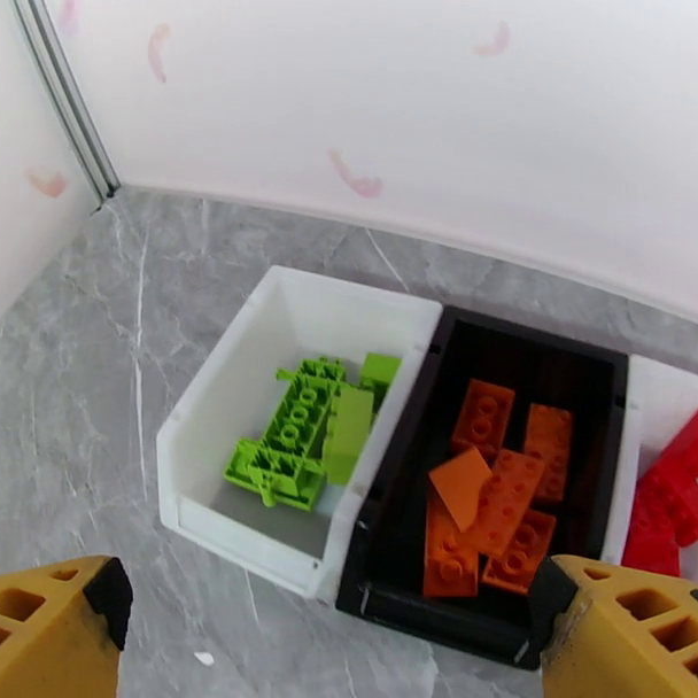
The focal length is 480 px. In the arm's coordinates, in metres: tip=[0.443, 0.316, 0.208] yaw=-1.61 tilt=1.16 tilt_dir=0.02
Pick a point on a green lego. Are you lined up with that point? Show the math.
Green lego: at (353, 405)
Where the gripper would land if lowered straight down: (377, 643)
Gap right in the image ≈ -0.005 m
Gap up in the image ≈ 0.131 m
Image right, in the arm's axes = (cos(yaw), sin(yaw)) = (cos(-1.61), sin(-1.61)) = (-0.039, -0.999)
Image up, in the arm's axes = (-sin(yaw), cos(yaw)) = (0.999, -0.039)
Move = gap right × image right + gap up × image up = -0.005 × (-0.039, -0.999) + 0.131 × (0.999, -0.039) = (0.131, 0.000) m
Target = tip + move = (0.443, 0.316) + (0.131, 0.000) = (0.574, 0.316) m
Length of the move = √(0.131² + 0.000²) = 0.131 m
Lined up (within 0.02 m)? 0.131 ≥ 0.02, so no
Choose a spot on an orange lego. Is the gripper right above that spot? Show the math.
Orange lego: at (480, 427)
Where the gripper would land if lowered straight down: (377, 643)
Gap right in the image ≈ 0.073 m
Gap up in the image ≈ 0.127 m
Image right, in the arm's axes = (cos(yaw), sin(yaw)) = (cos(-1.61), sin(-1.61)) = (-0.039, -0.999)
Image up, in the arm's axes = (-sin(yaw), cos(yaw)) = (0.999, -0.039)
Move = gap right × image right + gap up × image up = 0.073 × (-0.039, -0.999) + 0.127 × (0.999, -0.039) = (0.124, -0.078) m
Target = tip + move = (0.443, 0.316) + (0.124, -0.078) = (0.567, 0.238) m
Length of the move = √(0.124² + (-0.078)²) = 0.146 m
Lined up (within 0.02 m)? 0.146 ≥ 0.02, so no
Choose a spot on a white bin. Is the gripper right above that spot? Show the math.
White bin: at (299, 316)
Where the gripper would land if lowered straight down: (377, 643)
Gap right in the image ≈ -0.042 m
Gap up in the image ≈ 0.218 m
Image right, in the arm's axes = (cos(yaw), sin(yaw)) = (cos(-1.61), sin(-1.61)) = (-0.039, -0.999)
Image up, in the arm's axes = (-sin(yaw), cos(yaw)) = (0.999, -0.039)
Move = gap right × image right + gap up × image up = -0.042 × (-0.039, -0.999) + 0.218 × (0.999, -0.039) = (0.219, 0.033) m
Target = tip + move = (0.443, 0.316) + (0.219, 0.033) = (0.662, 0.349) m
Length of the move = √(0.219² + 0.033²) = 0.221 m
Lined up (within 0.02 m)? 0.221 ≥ 0.02, so no
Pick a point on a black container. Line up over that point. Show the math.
Black container: at (550, 369)
Where the gripper would land if lowered straight down: (377, 643)
Gap right in the image ≈ 0.117 m
Gap up in the image ≈ 0.142 m
Image right, in the arm's axes = (cos(yaw), sin(yaw)) = (cos(-1.61), sin(-1.61)) = (-0.039, -0.999)
Image up, in the arm's axes = (-sin(yaw), cos(yaw)) = (0.999, -0.039)
Move = gap right × image right + gap up × image up = 0.117 × (-0.039, -0.999) + 0.142 × (0.999, -0.039) = (0.137, -0.122) m
Target = tip + move = (0.443, 0.316) + (0.137, -0.122) = (0.580, 0.194) m
Length of the move = √(0.137² + (-0.122)²) = 0.183 m
Already lined up (within 0.02 m)? 0.183 ≥ 0.02, so no
